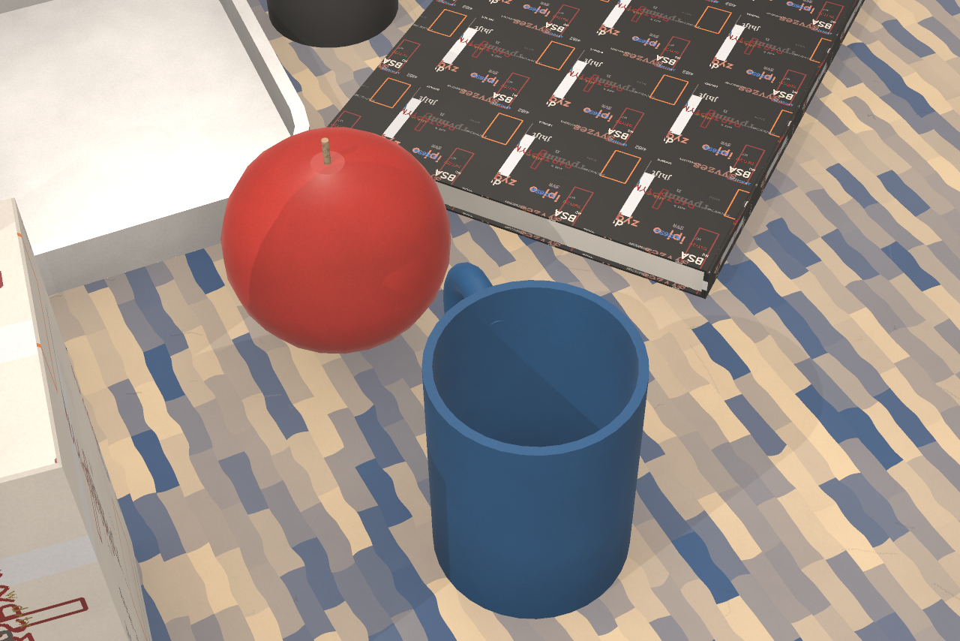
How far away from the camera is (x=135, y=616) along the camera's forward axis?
1.405 ft

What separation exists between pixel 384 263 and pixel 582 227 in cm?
10.1

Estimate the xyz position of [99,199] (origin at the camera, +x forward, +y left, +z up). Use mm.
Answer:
(604, 154, 49)

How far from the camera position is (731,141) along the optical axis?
605mm

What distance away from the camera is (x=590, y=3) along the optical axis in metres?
0.666

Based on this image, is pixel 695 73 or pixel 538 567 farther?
pixel 695 73

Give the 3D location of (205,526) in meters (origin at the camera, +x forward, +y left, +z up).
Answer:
(0.504, 0.092, -0.069)

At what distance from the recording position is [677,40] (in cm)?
64.8

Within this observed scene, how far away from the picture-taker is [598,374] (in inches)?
18.58

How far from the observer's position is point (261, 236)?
50.5cm

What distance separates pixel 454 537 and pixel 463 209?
0.579 ft

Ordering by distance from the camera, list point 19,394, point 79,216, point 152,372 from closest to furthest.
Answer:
point 19,394
point 152,372
point 79,216

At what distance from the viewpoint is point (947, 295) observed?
1.866 feet

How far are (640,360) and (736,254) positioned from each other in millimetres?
163

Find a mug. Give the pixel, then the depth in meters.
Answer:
(532,393), 0.493 meters

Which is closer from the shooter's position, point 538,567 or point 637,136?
point 538,567

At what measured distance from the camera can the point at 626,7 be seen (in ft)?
2.177

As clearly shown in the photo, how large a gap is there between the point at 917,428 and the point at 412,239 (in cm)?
19.0
